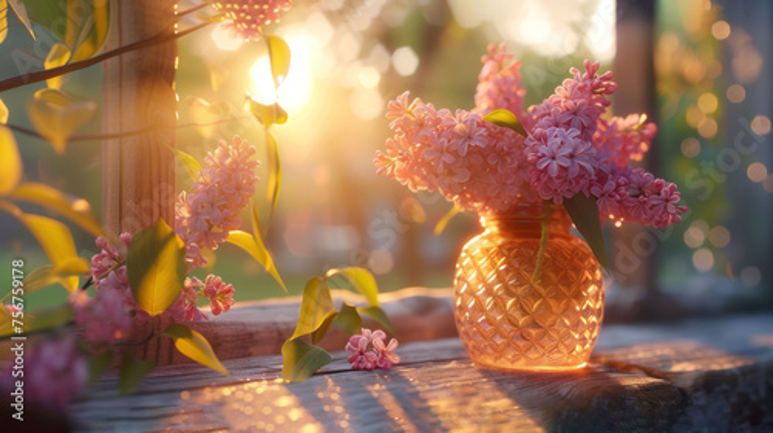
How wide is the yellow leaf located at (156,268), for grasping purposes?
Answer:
0.045 metres
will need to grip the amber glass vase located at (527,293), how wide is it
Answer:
0.132 metres
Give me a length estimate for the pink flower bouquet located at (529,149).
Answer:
0.250 metres
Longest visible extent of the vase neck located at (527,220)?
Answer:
0.081 metres
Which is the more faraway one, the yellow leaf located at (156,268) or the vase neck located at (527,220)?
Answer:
the vase neck
